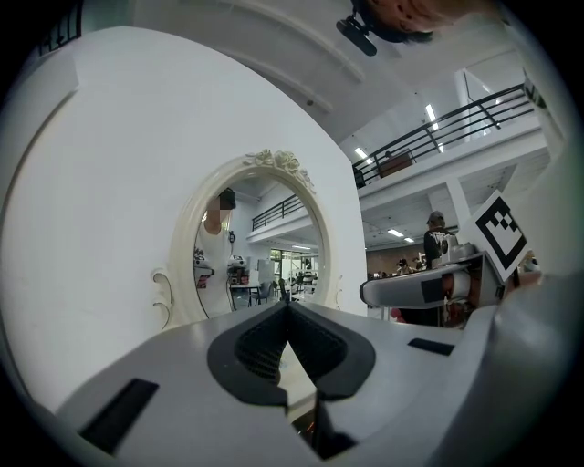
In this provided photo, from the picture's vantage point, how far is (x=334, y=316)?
3.00 inches

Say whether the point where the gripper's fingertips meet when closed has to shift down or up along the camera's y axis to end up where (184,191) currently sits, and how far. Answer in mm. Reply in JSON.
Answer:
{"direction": "up", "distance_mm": 154}

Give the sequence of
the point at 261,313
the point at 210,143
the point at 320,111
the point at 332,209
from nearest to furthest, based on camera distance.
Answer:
the point at 261,313
the point at 210,143
the point at 332,209
the point at 320,111

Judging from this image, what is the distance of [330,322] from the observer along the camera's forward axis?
0.067 meters

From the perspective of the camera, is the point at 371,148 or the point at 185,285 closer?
the point at 185,285

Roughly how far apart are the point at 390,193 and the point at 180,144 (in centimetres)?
306.3

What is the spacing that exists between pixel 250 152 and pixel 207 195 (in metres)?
0.212

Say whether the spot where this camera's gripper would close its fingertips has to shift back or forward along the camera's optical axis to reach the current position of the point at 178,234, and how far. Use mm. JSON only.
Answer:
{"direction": "forward", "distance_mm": 141}

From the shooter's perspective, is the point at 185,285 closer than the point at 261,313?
No

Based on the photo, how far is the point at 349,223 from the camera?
2.392 ft

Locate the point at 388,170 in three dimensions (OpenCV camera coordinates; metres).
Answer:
(2.154, -1.380, 2.449)

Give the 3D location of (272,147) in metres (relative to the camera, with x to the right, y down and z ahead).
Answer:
(-0.064, -0.330, 0.473)

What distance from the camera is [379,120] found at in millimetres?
3103

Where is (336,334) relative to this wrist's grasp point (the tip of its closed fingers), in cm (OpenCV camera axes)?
(1.4, -0.5, -5.5)

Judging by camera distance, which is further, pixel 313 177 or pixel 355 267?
pixel 355 267

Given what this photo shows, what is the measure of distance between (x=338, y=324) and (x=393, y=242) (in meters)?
6.649

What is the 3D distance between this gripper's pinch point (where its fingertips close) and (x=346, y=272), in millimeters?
568

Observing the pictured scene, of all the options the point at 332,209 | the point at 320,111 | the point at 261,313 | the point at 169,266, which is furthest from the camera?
the point at 320,111

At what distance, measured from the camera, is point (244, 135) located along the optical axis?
0.405m

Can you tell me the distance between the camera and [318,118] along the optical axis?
3.450 meters

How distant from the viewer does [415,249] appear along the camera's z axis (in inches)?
178.06

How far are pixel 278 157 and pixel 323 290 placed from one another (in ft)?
1.679

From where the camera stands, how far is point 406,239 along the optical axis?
15.281 ft

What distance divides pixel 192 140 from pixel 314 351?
1.647ft

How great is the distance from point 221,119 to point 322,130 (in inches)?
31.49

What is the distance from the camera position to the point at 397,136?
11.175 ft

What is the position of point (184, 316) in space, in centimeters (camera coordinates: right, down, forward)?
(-22.1, 17.6, 22.4)
